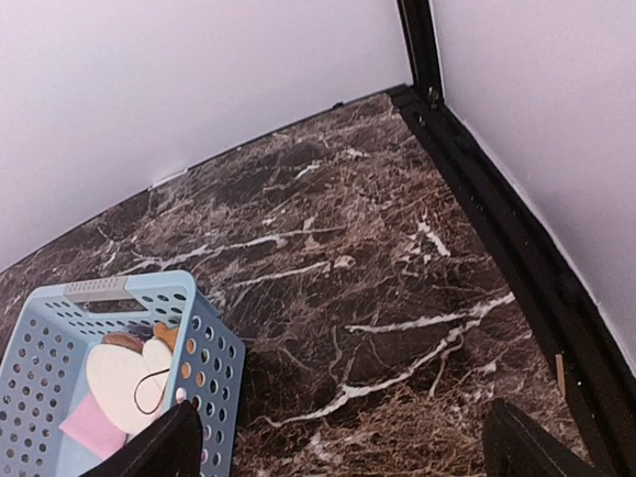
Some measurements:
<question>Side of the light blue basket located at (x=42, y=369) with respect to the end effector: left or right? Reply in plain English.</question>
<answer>The lateral correction needed for the light blue basket located at (x=42, y=369) is to the left.</answer>
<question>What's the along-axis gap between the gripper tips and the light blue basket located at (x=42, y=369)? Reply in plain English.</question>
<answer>In the gripper's forward direction, the gap from the tips to the light blue basket located at (x=42, y=369) measures 11.1 cm.</answer>
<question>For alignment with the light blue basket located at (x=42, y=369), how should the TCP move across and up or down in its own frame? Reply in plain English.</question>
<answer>In the end effector's frame, pointing the fingers straight at the light blue basket located at (x=42, y=369) calls for a shift of 26.9 cm left and 12.7 cm down.</answer>
